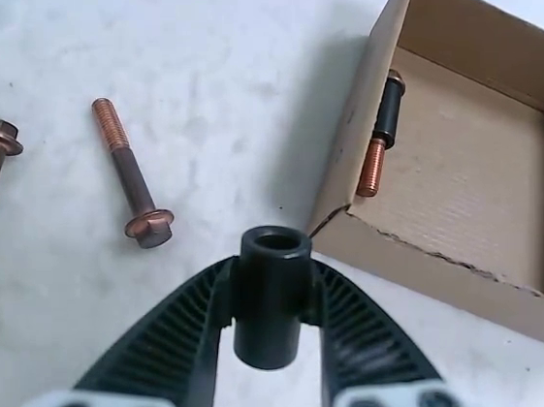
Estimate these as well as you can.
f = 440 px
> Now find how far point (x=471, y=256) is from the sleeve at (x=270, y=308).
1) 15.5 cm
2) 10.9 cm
1
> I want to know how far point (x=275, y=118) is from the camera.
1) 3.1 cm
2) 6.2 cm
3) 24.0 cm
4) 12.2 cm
3
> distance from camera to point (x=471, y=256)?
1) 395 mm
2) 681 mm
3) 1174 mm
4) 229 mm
4
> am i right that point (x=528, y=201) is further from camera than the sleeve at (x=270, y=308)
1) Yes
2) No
1
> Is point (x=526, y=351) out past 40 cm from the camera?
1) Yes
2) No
2
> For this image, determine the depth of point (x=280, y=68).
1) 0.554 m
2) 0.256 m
2
